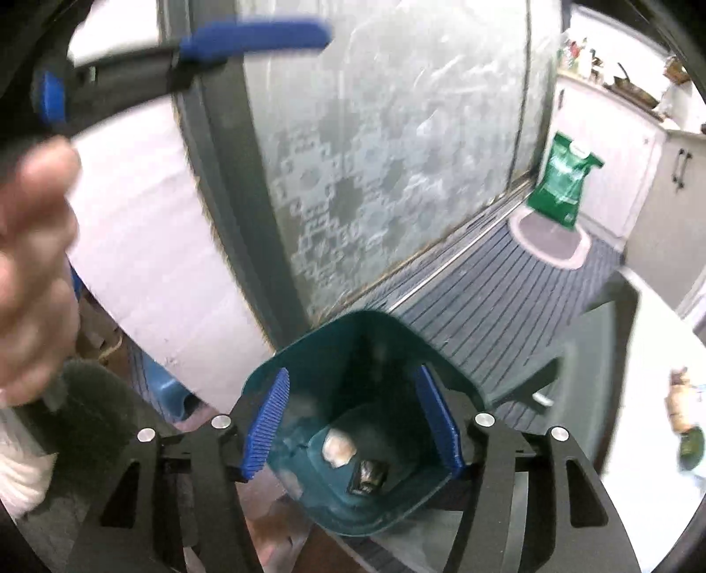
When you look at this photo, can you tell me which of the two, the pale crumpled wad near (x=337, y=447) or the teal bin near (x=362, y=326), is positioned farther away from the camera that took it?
My answer is the pale crumpled wad.
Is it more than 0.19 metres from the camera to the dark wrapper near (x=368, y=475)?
Yes
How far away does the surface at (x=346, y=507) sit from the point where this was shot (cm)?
37.6 centimetres from the camera.
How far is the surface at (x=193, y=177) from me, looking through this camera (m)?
Depth: 0.187 metres.
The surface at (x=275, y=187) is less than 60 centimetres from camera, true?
Yes
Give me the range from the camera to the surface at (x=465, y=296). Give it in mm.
About 714 millimetres from the camera.
